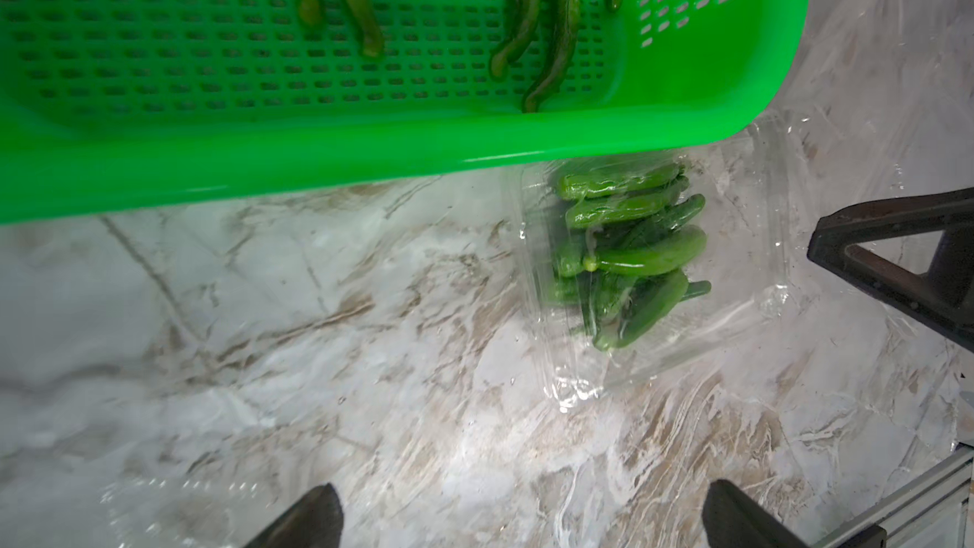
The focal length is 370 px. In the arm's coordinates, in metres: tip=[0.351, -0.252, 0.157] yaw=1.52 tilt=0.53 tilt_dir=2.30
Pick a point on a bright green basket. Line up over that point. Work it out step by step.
Bright green basket: at (171, 92)
Where the gripper would land: (434, 351)
Gap right in the picture ~ -0.114 m
Gap up in the picture ~ 0.126 m
Picture right, in the arm's axes = (cos(yaw), sin(yaw)) = (cos(1.52), sin(1.52)) = (0.051, 0.999)
Picture up, in the arm's axes = (-sin(yaw), cos(yaw)) = (-0.999, 0.051)
Move = gap right * picture right + gap up * picture up = -0.114 * (0.051, 0.999) + 0.126 * (-0.999, 0.051) = (-0.132, -0.107) m
New position = tip + move = (0.351, -0.252) + (-0.132, -0.107) = (0.219, -0.359) m
Distance to move = sqrt((-0.132)**2 + (-0.107)**2) = 0.170 m
Lined up to begin with (within 0.02 m)? 0.170 >= 0.02, so no
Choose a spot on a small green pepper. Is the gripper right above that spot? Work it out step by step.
Small green pepper: at (654, 260)
Where the gripper would land: (434, 351)
Gap right in the picture ~ 0.126 m
Gap up in the picture ~ 0.051 m
Picture right, in the arm's axes = (cos(yaw), sin(yaw)) = (cos(1.52), sin(1.52)) = (0.051, 0.999)
Picture up, in the arm's axes = (-sin(yaw), cos(yaw)) = (-0.999, 0.051)
Move = gap right * picture right + gap up * picture up = 0.126 * (0.051, 0.999) + 0.051 * (-0.999, 0.051) = (-0.045, 0.128) m
New position = tip + move = (0.351, -0.252) + (-0.045, 0.128) = (0.306, -0.124) m
Distance to move = sqrt((-0.045)**2 + 0.128**2) = 0.136 m
Lined up (within 0.02 m)? 0.136 >= 0.02, so no
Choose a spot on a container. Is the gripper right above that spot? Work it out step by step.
Container: at (735, 170)
Where the gripper would land: (434, 351)
Gap right in the picture ~ 0.237 m
Gap up in the picture ~ 0.115 m
Picture right, in the arm's axes = (cos(yaw), sin(yaw)) = (cos(1.52), sin(1.52)) = (0.051, 0.999)
Picture up, in the arm's axes = (-sin(yaw), cos(yaw)) = (-0.999, 0.051)
Move = gap right * picture right + gap up * picture up = 0.237 * (0.051, 0.999) + 0.115 * (-0.999, 0.051) = (-0.103, 0.243) m
New position = tip + move = (0.351, -0.252) + (-0.103, 0.243) = (0.248, -0.009) m
Distance to move = sqrt((-0.103)**2 + 0.243**2) = 0.264 m
Lined up (within 0.02 m)? 0.264 >= 0.02, so no
